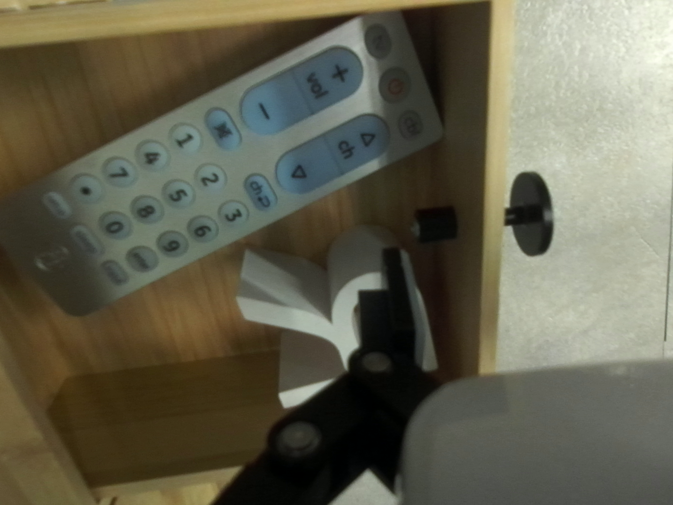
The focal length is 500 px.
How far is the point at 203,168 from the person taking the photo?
17.5cm

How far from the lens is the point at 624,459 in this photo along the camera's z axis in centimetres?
6.5

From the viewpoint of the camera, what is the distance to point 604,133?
10.84 inches

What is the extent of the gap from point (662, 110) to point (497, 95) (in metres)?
0.199

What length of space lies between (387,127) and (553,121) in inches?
5.71

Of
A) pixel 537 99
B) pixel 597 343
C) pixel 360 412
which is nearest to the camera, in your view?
pixel 360 412

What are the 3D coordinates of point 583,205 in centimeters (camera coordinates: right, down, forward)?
(14.9, -2.9, 29.6)

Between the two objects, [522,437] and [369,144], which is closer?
[522,437]

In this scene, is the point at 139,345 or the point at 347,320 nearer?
the point at 347,320

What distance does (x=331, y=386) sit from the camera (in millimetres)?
108

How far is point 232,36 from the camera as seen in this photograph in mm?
172

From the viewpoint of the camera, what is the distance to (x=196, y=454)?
0.192 m

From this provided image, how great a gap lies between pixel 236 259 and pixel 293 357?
0.160ft

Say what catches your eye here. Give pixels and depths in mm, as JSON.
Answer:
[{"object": "round black knob", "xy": [533, 212], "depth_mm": 177}, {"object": "big remote", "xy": [221, 168], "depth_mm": 175}]

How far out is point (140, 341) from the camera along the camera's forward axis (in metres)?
0.230

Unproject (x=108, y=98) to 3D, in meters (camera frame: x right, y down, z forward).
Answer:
(-0.079, -0.054, 0.181)

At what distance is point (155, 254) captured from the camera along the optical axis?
0.187 metres

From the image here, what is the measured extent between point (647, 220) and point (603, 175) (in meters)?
0.046
